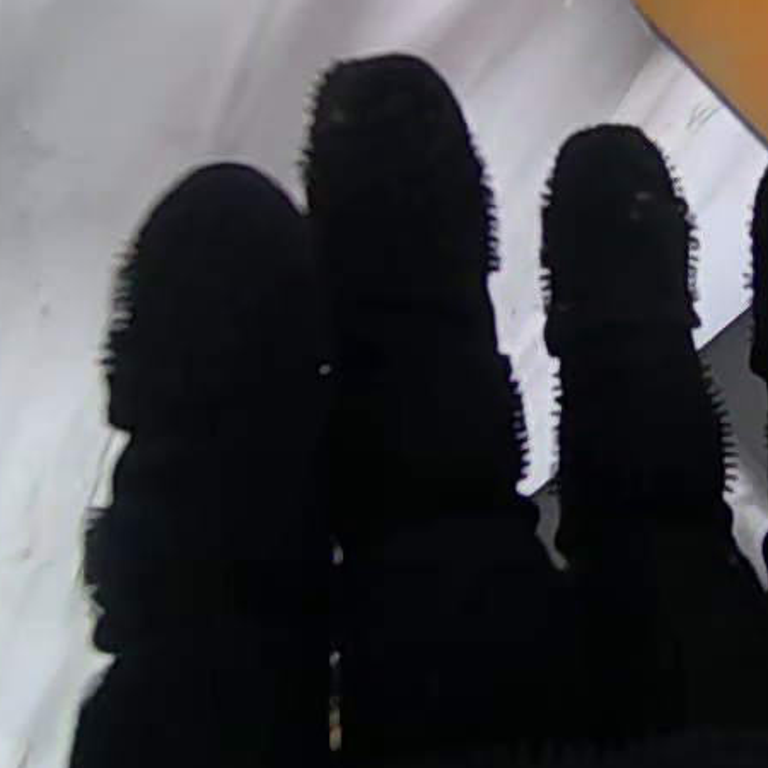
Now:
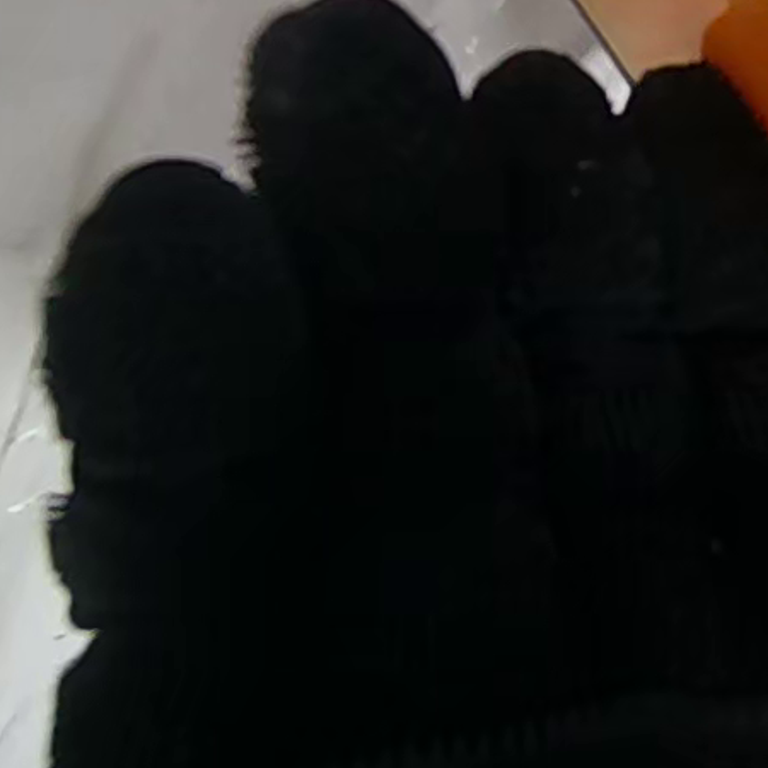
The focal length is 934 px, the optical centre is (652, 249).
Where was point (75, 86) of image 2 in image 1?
out of view
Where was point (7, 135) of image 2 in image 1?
[187, 29]
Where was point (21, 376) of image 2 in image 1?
hidden
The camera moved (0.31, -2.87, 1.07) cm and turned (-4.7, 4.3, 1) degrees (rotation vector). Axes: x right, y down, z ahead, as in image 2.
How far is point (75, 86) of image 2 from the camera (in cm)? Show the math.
In image 1: out of view, so can't triangulate
Depth by eye ≈ 12.3 cm
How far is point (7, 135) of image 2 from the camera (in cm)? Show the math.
In image 1: (187, 29)
Lens distortion: small
Without the rotation = (187, 29) rotated by (4.7, -4.3, -1) degrees = (79, -56)
Parallax in y = -56 - 135 = -191 px
Pixels from centre = -56 - 249 = -305 px
Depth = (focal length * move down - pixels from centre * move ahead) / parallax = (934 * (-2.87) - (-305) * 1.07) / (-191) = (-2680.58 - (-326.35)) / (-191) = -2354.23 / (-191) = 12.3 cm
